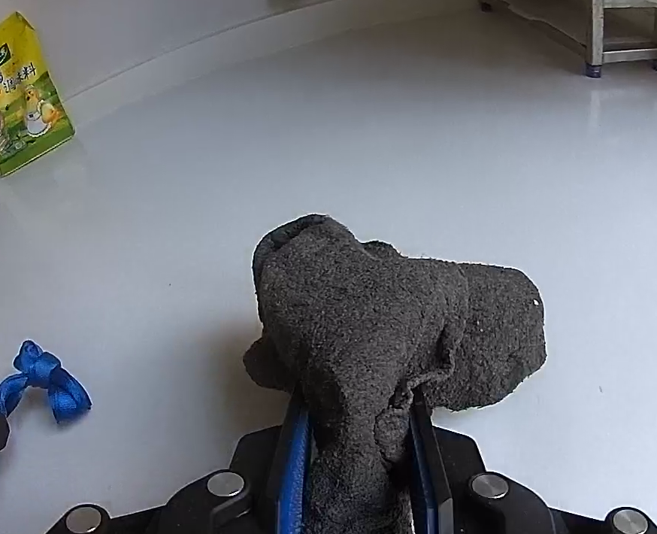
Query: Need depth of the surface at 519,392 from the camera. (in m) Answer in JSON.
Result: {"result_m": 0.14}
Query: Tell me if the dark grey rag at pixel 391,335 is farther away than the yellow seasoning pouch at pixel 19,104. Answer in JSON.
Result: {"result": false}
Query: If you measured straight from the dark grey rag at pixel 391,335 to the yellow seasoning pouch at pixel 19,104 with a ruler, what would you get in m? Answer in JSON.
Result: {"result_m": 0.54}
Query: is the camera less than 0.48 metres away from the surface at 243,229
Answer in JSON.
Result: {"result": true}
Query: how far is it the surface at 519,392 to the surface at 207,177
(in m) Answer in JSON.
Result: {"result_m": 0.24}
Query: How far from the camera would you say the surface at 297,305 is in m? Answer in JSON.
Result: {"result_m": 0.12}
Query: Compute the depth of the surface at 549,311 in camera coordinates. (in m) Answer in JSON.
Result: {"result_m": 0.16}
